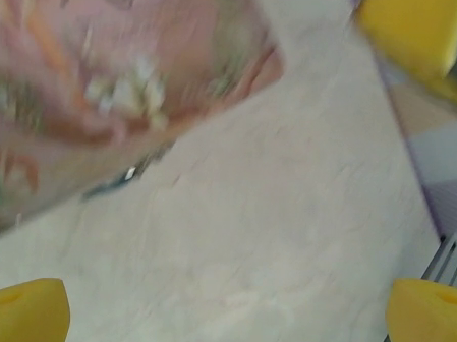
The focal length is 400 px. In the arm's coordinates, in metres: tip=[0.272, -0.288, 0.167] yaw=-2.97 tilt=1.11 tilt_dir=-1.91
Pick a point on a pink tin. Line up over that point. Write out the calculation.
Pink tin: pixel (57, 56)
Where the gripper would land: (6, 319)
Offset right in the image ≈ -0.030 m (measured parallel to the ground, though from here the point appears right of the landing spot)
Offset up in the image ≈ 0.085 m
Image right, in the arm's axes = (cos(yaw), sin(yaw)) = (cos(-2.97), sin(-2.97)) = (-0.985, -0.171)
Image up, in the arm's axes = (-sin(yaw), cos(yaw)) = (0.171, -0.985)
Move = offset right × image right + offset up × image up = -0.030 × (-0.985, -0.171) + 0.085 × (0.171, -0.985) = (0.044, -0.079) m
New position = tip + move = (0.272, -0.288) + (0.044, -0.079) = (0.316, -0.367) m
Length of the move = √(0.044² + (-0.079)²) = 0.090 m
Lined up to begin with (within 0.02 m)? 0.090 ≥ 0.02, so no
